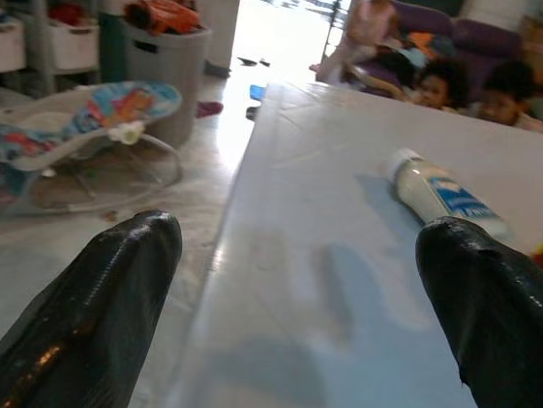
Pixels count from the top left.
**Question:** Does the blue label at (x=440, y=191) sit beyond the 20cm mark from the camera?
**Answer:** Yep.

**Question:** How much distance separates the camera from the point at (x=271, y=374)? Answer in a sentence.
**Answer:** It's about 20.7cm away.

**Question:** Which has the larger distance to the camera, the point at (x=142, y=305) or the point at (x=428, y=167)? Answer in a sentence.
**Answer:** The point at (x=428, y=167), it's more distant.

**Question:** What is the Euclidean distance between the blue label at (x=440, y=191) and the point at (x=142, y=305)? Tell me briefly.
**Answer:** Around 34.4cm, point to point.

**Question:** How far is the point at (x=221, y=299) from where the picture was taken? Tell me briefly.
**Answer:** Estimated at 24.4cm.

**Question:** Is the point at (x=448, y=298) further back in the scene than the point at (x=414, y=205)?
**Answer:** Nope.

